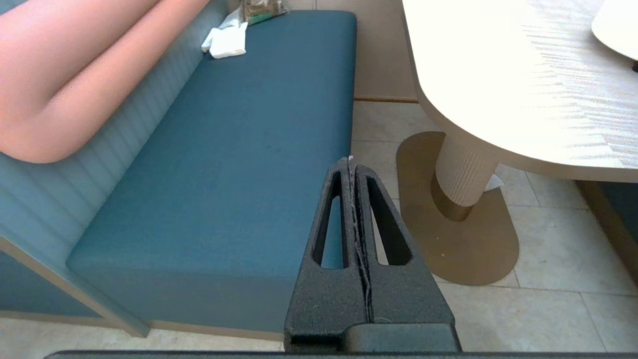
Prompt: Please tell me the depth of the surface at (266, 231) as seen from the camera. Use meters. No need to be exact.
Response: roughly 0.62 meters

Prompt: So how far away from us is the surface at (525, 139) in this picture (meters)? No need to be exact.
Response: roughly 0.36 meters

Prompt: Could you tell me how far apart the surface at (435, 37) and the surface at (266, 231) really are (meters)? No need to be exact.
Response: roughly 0.45 meters

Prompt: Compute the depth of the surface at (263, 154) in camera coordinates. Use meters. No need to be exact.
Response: roughly 0.76 meters

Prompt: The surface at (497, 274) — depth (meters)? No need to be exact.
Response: roughly 1.03 meters

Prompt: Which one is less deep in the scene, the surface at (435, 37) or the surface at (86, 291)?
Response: the surface at (435, 37)

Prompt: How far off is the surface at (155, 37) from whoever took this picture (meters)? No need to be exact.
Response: roughly 0.73 meters

